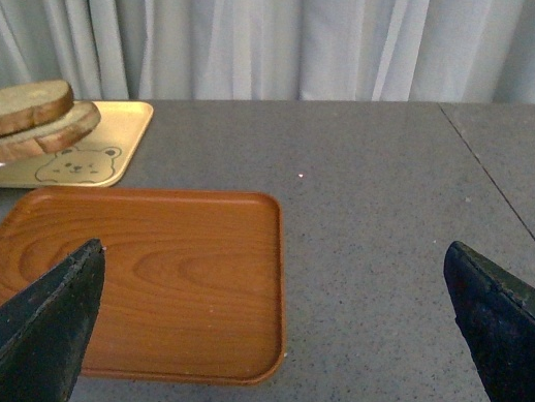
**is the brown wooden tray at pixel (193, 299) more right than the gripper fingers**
Nope.

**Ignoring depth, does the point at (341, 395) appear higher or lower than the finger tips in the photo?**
Lower.

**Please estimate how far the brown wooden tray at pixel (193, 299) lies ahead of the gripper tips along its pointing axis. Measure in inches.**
About 7.3 inches.

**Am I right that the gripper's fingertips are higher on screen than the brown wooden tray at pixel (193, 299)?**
Yep.

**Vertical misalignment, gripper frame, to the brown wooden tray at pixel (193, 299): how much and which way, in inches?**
Down by 9.0 inches.

